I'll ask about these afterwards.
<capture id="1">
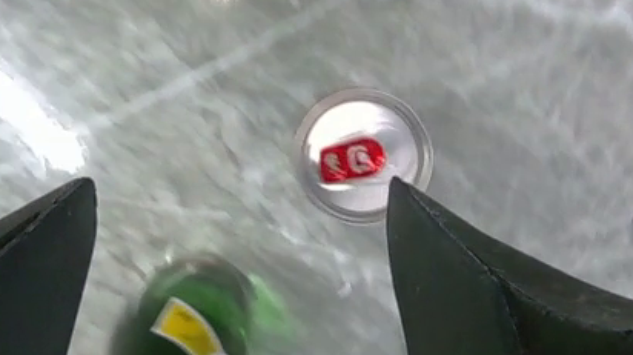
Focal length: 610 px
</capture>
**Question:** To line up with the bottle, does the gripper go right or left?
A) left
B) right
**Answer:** A

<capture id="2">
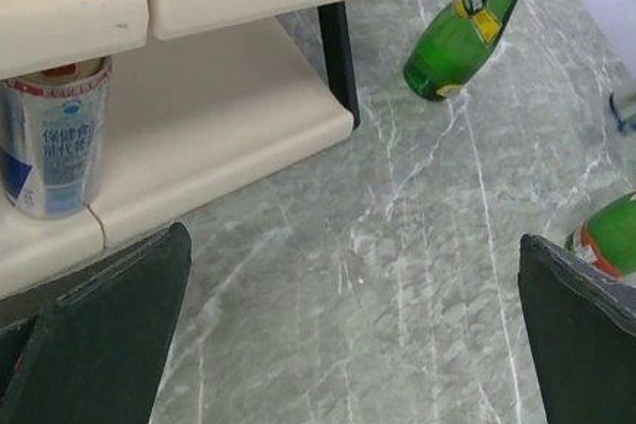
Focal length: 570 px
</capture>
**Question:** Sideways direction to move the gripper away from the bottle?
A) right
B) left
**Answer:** B

